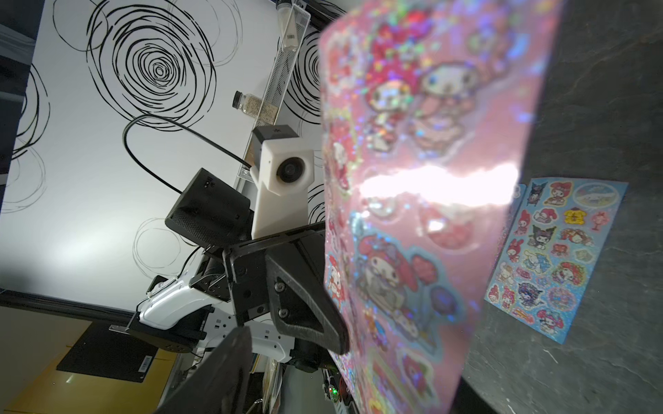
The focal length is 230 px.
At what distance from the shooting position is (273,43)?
0.683 m

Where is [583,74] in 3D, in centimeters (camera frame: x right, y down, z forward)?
(33.6, -15.9, 30.0)

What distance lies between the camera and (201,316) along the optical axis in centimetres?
45.6

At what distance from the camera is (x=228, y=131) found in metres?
0.707

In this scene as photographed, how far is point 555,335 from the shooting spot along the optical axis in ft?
0.812

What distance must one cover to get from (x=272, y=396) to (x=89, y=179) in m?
0.926

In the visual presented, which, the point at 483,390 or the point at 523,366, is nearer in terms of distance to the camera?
the point at 523,366

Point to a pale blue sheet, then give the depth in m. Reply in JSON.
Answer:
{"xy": [556, 262], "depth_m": 0.265}

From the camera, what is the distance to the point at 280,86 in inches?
25.16

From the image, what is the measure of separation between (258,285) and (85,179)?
789 mm

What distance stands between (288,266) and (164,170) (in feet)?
2.332

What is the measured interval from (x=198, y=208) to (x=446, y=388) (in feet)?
0.717

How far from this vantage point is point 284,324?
17.5cm

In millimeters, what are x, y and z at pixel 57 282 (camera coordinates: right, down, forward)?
(-797, 213, 689)

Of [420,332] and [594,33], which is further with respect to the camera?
[594,33]

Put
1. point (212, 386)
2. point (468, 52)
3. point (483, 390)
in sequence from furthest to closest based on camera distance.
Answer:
point (483, 390) > point (212, 386) > point (468, 52)

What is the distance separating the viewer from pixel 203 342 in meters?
0.448

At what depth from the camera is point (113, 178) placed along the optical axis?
2.181ft
